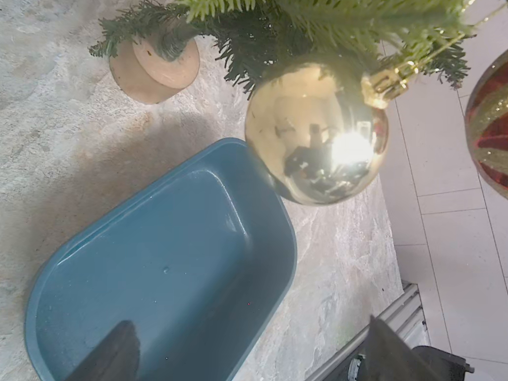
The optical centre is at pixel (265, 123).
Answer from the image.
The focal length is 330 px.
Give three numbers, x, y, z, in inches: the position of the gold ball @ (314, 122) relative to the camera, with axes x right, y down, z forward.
[0.8, -0.3, 4.6]
